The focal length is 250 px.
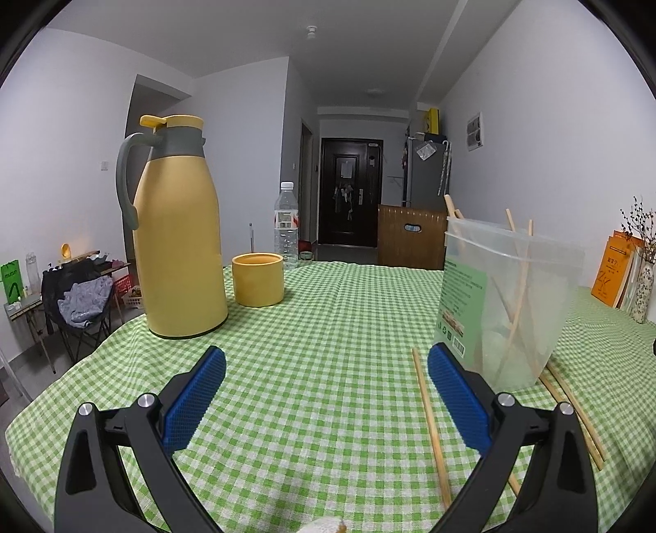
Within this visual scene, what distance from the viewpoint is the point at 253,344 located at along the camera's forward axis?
12.58 inches

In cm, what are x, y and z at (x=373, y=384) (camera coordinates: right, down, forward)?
(5.2, 11.7, 25.3)

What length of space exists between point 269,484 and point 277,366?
153mm

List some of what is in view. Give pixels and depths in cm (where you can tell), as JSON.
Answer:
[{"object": "container", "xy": [504, 304], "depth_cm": 18.1}, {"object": "yellow cup", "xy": [258, 279], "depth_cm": 41.7}, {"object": "yellow thermos jug", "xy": [181, 246], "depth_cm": 28.2}, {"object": "water bottle", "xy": [286, 224]}]

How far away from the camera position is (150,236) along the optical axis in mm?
262

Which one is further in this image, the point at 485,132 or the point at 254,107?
the point at 254,107

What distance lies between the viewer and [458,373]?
0.083 m

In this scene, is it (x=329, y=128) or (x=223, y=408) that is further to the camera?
(x=329, y=128)

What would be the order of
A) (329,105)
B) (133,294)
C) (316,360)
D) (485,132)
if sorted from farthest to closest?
(329,105) → (133,294) → (485,132) → (316,360)

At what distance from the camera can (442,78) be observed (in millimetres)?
2074

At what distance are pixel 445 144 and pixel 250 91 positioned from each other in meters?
2.466

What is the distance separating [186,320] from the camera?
30.7 centimetres

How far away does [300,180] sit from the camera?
139.03 inches

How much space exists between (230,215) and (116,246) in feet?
4.544

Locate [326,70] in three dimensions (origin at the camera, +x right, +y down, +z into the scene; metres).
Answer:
(0.020, -2.713, 2.494)

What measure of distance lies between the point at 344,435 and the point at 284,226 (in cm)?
52.4

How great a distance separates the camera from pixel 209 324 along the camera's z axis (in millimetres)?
333

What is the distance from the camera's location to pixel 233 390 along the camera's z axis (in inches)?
9.09
